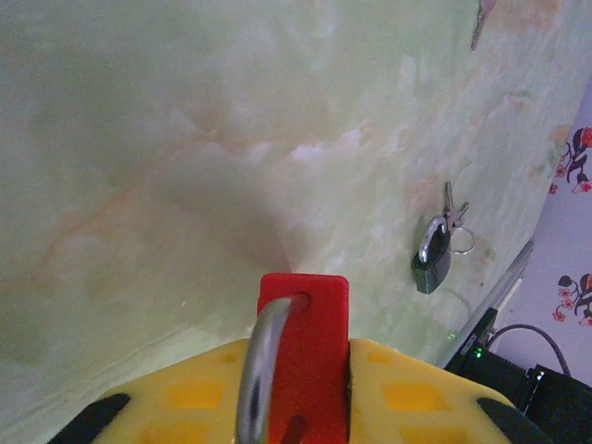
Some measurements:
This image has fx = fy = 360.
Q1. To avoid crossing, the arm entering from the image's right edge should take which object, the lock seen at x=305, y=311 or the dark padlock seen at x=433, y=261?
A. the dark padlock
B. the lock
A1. A. the dark padlock

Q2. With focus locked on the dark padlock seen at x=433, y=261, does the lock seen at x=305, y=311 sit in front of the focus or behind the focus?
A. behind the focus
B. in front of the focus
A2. B. in front of the focus

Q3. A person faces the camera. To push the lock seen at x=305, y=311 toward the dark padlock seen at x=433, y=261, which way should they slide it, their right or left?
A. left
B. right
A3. A. left

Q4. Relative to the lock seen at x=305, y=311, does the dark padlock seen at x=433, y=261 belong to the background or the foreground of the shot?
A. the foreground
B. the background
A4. B. the background

